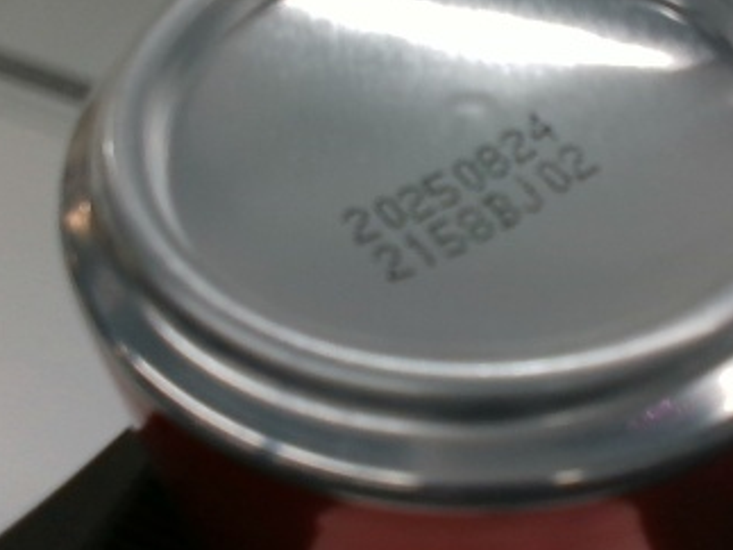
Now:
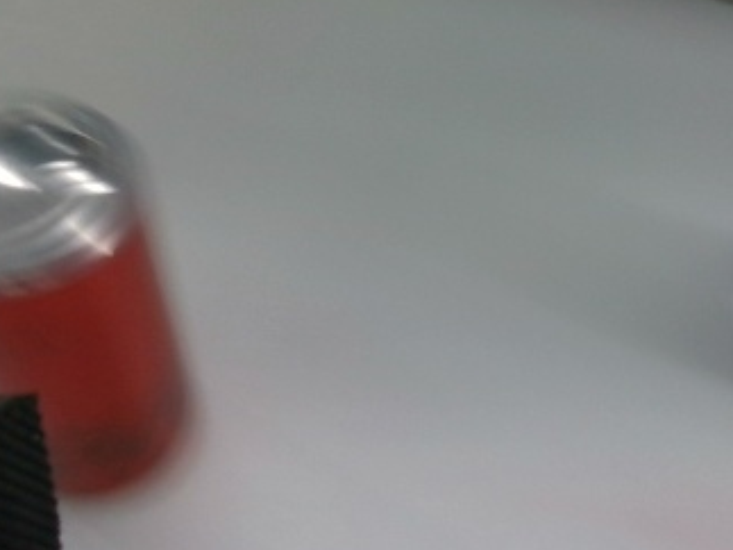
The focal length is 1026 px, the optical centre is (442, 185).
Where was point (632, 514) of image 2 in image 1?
out of view
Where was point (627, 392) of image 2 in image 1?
out of view
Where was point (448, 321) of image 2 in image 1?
out of view
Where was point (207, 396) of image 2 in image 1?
out of view
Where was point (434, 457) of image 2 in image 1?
out of view
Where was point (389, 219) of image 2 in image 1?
out of view
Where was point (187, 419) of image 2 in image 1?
out of view
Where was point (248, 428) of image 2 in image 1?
out of view
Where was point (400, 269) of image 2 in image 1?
out of view
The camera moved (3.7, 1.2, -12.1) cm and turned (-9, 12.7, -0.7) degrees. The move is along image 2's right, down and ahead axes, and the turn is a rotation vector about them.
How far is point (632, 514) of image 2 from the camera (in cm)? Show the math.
In image 1: out of view, so can't triangulate
Depth ≈ 34.3 cm
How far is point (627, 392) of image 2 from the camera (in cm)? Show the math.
In image 1: out of view, so can't triangulate
Depth ≈ 37.0 cm
